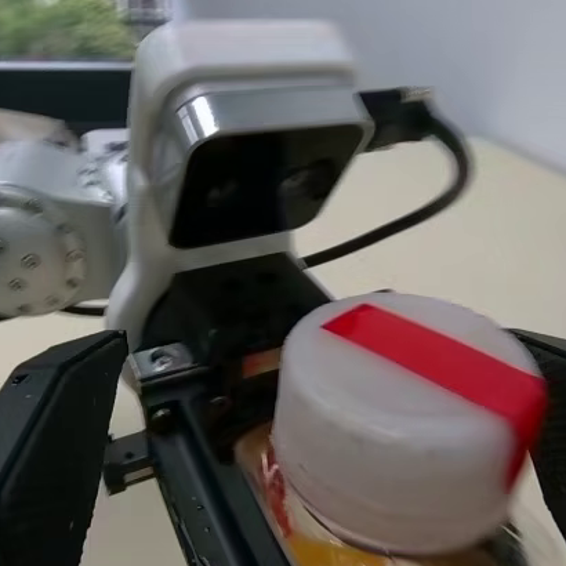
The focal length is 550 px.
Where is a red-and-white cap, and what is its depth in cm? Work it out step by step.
Pixel: (412, 402)
Endpoints: (278, 404), (532, 443)
Apparent span = sqrt((532 - 278)^2 + (443 - 404)^2) = 257 px
True span: about 3.6 cm
Distance from the camera = focal length * true span / apparent span = 550 * 3.6 / 257 = 7.7 cm
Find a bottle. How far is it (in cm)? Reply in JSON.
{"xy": [384, 467], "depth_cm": 7.2}
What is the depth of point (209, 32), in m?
0.112
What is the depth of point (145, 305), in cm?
15.6
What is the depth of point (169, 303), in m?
0.152
